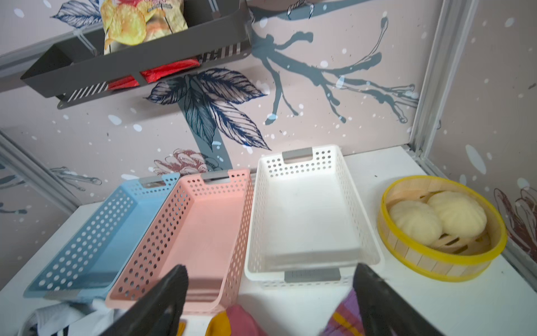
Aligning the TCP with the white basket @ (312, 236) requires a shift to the right.
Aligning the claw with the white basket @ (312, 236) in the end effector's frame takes 3.5 inches right and 8.5 inches down.
